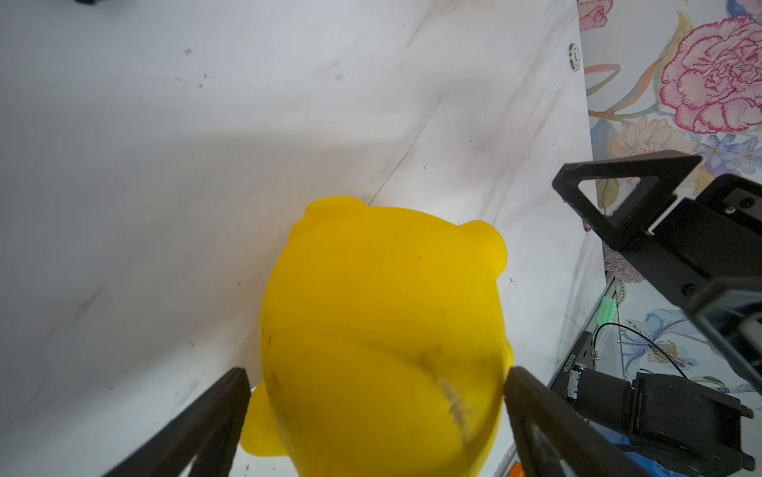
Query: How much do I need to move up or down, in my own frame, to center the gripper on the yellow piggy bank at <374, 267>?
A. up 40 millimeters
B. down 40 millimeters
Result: A
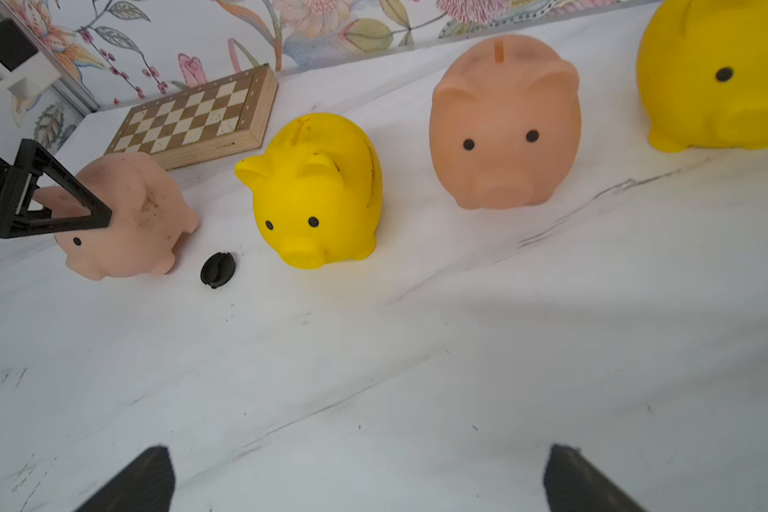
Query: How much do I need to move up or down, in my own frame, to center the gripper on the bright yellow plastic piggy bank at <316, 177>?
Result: up 16 millimeters
